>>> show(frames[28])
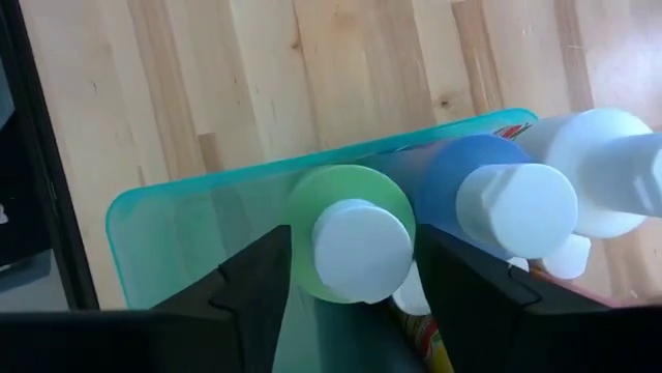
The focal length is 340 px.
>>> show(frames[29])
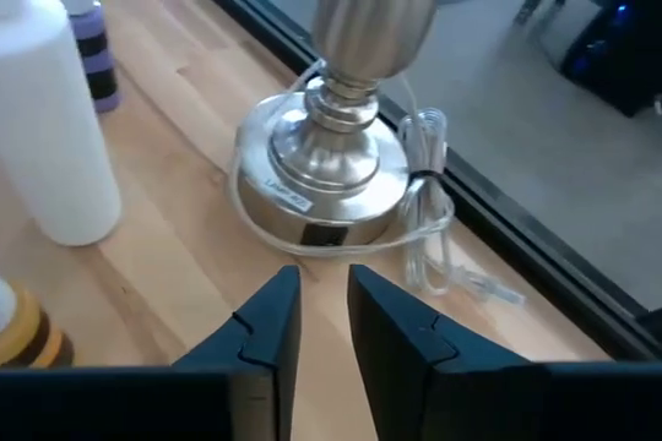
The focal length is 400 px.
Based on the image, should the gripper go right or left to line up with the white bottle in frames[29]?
left

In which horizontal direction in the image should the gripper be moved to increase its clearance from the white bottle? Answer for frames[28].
left

